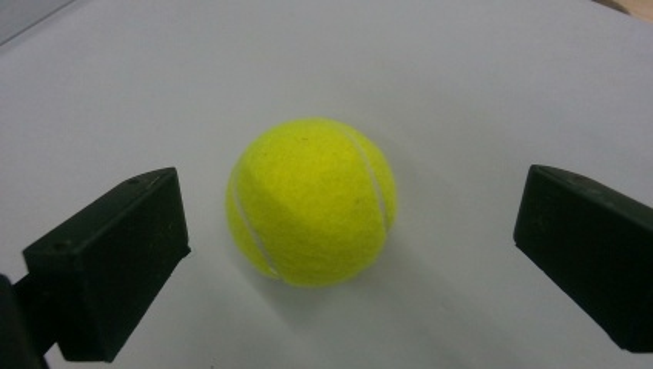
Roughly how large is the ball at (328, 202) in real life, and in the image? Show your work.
Real size: about 6.4 cm
Edges: (227, 202), (396, 202)
Size in pixels = 396 - 227 = 169 px
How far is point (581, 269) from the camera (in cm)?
7.2
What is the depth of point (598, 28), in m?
0.207
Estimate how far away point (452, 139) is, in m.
0.183
